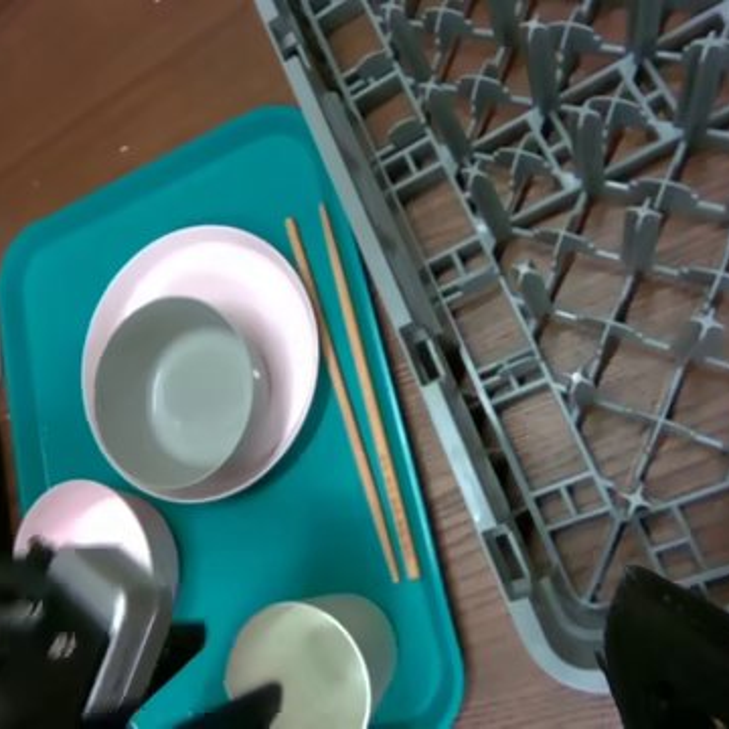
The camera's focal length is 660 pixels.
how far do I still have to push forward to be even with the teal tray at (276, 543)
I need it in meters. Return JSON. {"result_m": 0.259}
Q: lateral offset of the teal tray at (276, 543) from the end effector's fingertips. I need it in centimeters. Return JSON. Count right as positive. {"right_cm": -1.4}
